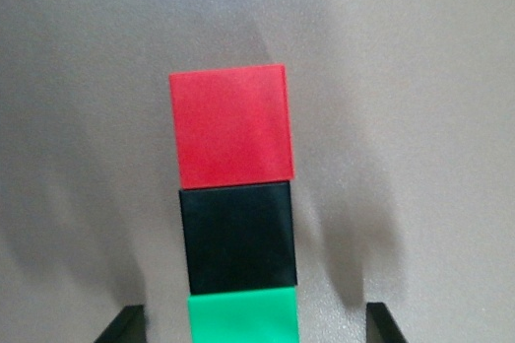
Ignore everything else; how wide is the red cube at 231,126? Answer: 0.033m
Measured side to side, is the black cube at 237,239 larger than 0.05m? Answer yes or no. Answer: no
Kindly provide the distance between the red cube at 231,126 and the green cube at 247,340. Answer: 0.067m
What's the distance to the black cube at 237,239 from the camera position? Answer: 0.115m
